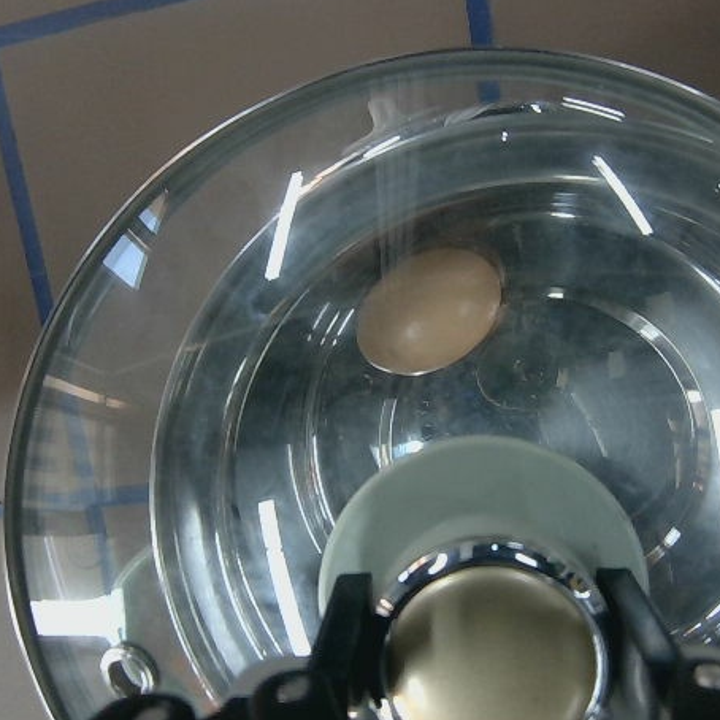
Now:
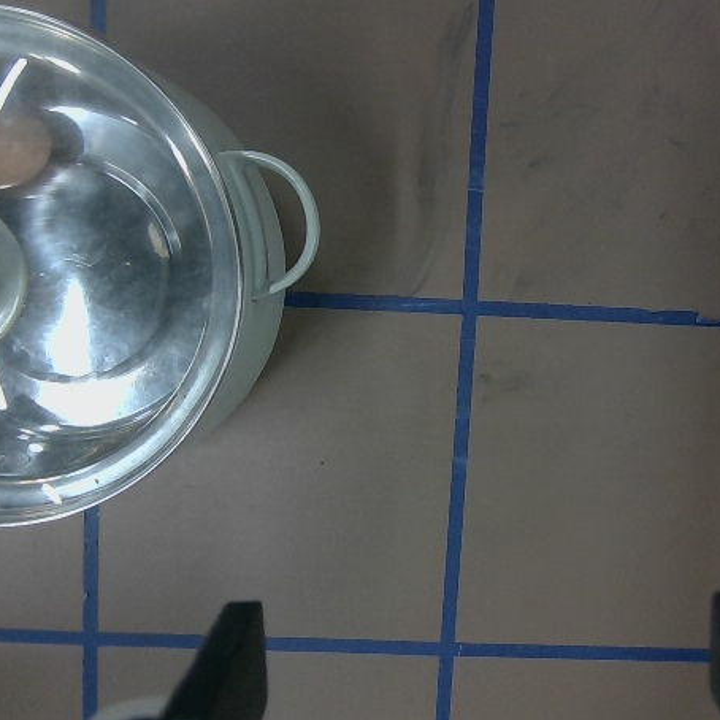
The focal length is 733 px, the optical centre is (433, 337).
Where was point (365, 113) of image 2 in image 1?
out of view
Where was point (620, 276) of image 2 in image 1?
out of view
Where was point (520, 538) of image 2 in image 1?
out of view
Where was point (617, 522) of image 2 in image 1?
out of view
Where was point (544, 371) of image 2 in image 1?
out of view
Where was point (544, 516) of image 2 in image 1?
out of view
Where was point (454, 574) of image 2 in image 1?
out of view
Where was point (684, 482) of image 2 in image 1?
out of view
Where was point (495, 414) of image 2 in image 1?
out of view
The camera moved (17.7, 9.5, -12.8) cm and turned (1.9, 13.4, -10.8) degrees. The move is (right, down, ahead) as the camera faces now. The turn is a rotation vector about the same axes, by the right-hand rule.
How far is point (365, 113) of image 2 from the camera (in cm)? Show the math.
Match in image 1: out of view, so can't triangulate
Depth by eye: about 46.8 cm
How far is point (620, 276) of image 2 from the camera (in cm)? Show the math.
Match in image 1: out of view, so can't triangulate
Depth by eye: about 48.7 cm
